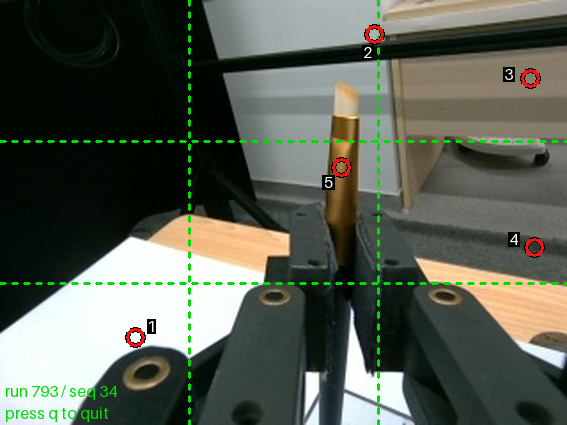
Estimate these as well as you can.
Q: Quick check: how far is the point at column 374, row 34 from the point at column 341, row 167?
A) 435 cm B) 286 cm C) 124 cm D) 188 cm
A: C
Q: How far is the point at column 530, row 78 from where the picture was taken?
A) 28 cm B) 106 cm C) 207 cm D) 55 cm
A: B
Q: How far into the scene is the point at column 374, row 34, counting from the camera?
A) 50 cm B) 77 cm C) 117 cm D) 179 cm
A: C
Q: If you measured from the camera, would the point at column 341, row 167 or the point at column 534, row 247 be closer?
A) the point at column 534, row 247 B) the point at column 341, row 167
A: B
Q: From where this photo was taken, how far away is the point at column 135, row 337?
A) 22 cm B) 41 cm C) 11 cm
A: B
